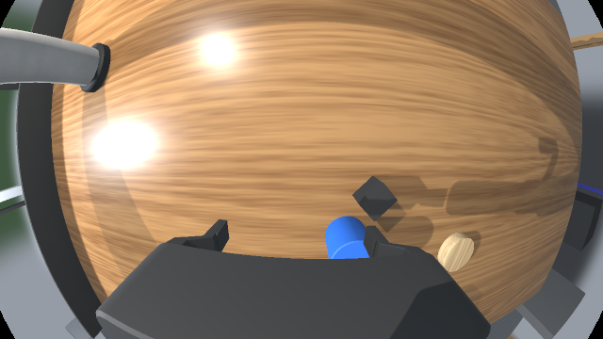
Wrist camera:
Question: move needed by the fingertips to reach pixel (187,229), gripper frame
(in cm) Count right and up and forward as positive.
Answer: -15.6, -6.3, 10.0

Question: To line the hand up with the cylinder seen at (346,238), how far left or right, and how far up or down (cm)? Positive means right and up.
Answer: 4.7, -3.3

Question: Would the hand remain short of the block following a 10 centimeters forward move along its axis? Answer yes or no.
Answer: No

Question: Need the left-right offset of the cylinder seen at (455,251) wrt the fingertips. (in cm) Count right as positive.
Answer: 22.8

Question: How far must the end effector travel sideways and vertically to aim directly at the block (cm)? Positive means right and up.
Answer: 7.7, 0.3

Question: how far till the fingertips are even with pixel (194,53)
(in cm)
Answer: 11.1

